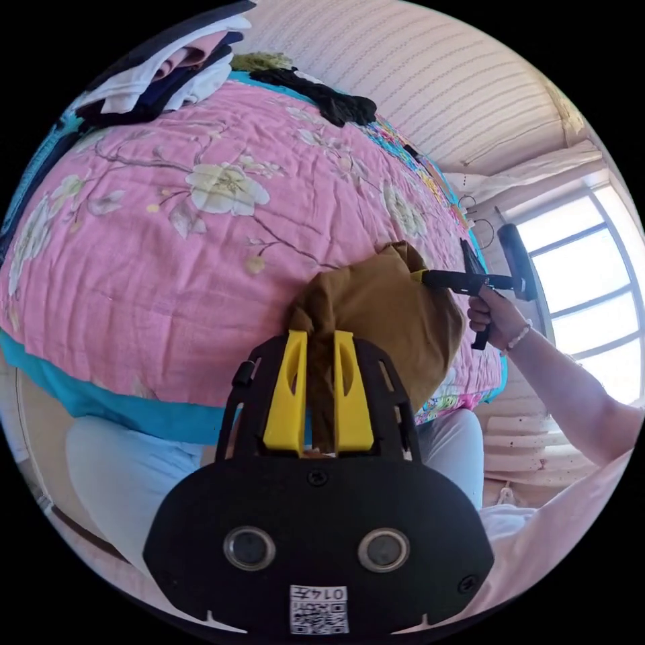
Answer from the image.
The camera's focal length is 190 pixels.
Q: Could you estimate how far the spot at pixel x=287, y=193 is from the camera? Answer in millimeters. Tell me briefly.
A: Measured from the camera, the spot at pixel x=287, y=193 is 214 mm away.
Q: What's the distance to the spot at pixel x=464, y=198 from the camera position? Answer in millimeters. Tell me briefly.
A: In camera coordinates, the spot at pixel x=464, y=198 has a depth of 1394 mm.
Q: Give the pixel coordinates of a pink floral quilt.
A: x=168, y=255
